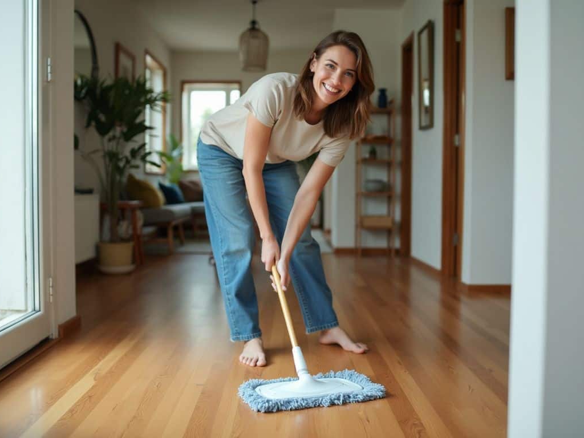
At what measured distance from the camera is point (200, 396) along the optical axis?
152 centimetres

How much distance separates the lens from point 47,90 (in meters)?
2.00

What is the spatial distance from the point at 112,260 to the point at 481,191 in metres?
2.41

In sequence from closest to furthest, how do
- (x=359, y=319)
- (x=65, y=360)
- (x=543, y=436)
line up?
1. (x=543, y=436)
2. (x=65, y=360)
3. (x=359, y=319)

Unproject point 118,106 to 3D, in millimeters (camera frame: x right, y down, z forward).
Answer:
(-1183, -767, 3950)

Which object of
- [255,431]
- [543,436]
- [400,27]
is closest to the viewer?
[543,436]

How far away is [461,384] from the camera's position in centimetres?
162

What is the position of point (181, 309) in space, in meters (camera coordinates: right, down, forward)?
(-0.52, 0.42, 2.70)

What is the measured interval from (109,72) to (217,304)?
2.94m

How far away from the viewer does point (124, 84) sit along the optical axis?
4.00 meters

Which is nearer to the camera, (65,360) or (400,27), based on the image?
(65,360)

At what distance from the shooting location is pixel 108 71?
16.0ft

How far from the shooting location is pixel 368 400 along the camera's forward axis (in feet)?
4.82

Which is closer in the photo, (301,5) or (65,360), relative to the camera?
(65,360)

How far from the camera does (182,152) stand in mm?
7691

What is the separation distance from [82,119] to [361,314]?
2755 mm

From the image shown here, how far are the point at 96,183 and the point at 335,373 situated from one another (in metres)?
3.54

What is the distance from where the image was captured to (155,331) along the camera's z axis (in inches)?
88.6

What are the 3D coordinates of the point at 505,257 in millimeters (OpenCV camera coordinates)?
(1197, 216, 3193)

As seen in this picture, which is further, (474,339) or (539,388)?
(474,339)

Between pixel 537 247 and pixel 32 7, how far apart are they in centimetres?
178

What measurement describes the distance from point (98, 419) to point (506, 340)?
145cm

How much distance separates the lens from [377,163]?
16.8 ft
